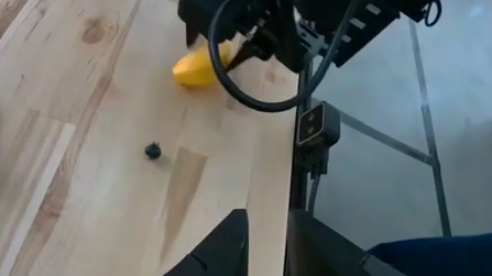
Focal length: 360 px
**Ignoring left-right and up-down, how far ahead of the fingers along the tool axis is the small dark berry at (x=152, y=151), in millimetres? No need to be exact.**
222

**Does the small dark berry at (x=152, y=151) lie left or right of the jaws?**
left

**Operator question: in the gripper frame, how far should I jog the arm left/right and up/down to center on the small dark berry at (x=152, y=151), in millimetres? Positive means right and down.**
[-94, 46]

